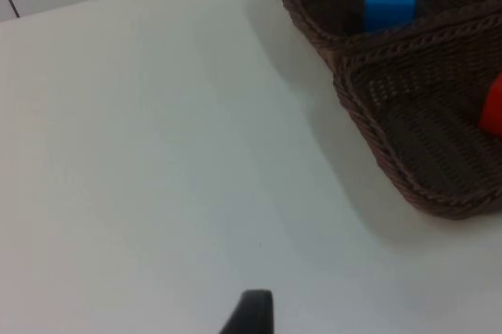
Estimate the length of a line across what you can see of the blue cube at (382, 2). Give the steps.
True span ≈ 5.1 cm
Opposite edges: (364, 2), (416, 2)
Span in the image = 416 − 364 = 52 px
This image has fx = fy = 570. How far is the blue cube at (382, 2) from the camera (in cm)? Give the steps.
Distance = focal length × true span / span in the image = 570 × 5.1 / 52 = 55.9 cm
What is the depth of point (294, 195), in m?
0.504
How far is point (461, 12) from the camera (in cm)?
54.7
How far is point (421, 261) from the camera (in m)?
0.454
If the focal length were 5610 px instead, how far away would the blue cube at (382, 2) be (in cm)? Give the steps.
Distance = focal length × true span / span in the image = 5610 × 5.1 / 52 = 550.2 cm
